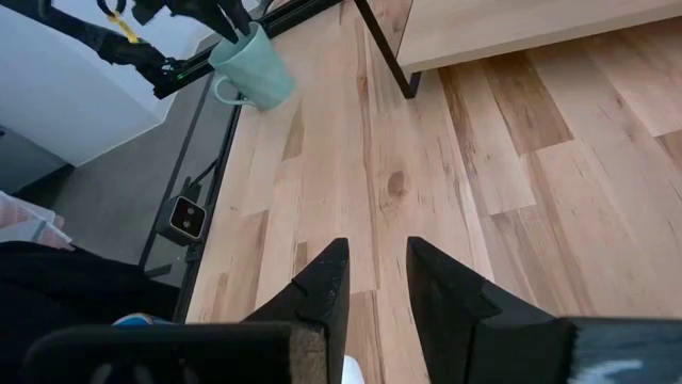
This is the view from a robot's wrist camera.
Query: Of the surface at (505,47) and the mug at (254,65), which is a longer way from the camera?
Result: mug at (254,65)
Query: Please give distance of the surface at (593,239) from the mug at (254,65). [metres] Digits only.
Result: 0.433
Query: How far is the surface at (161,95) away from the surface at (337,258)? [metres] Digits only.
Result: 0.863
Query: Depth of the surface at (275,259) from the viewer? [metres] Digits only.
Result: 0.358
Query: What distance is the surface at (593,239) from the camera at? [metres] Digits only.
Result: 0.233
Query: Q: distance between the surface at (275,259) and the surface at (624,32)? [metres] Digits only.
Result: 0.393
Query: How big is the depth gap between the surface at (624,32) and the surface at (337,258)? [metres] Digits only.
Result: 0.223
Query: Work out how far the surface at (161,95) is from the camera's viewpoint. [metres] Digits only.
Result: 0.795
